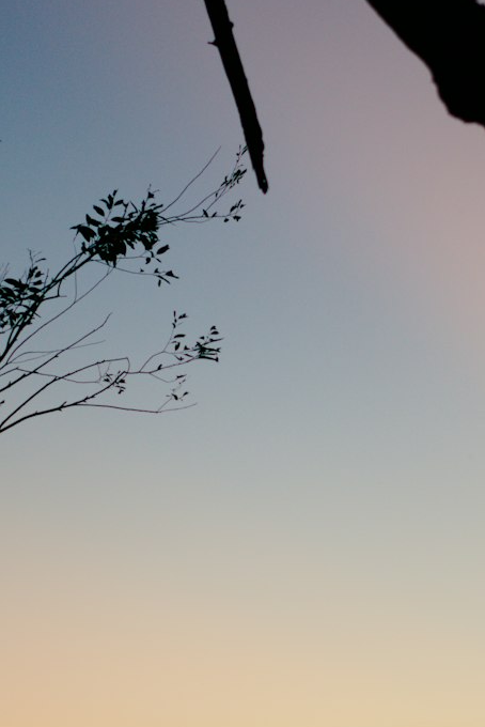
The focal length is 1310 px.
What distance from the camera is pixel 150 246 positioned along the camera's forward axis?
12.6m

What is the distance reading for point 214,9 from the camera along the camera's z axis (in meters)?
3.50

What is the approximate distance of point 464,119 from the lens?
3059 millimetres

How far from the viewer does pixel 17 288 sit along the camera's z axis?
12875 millimetres
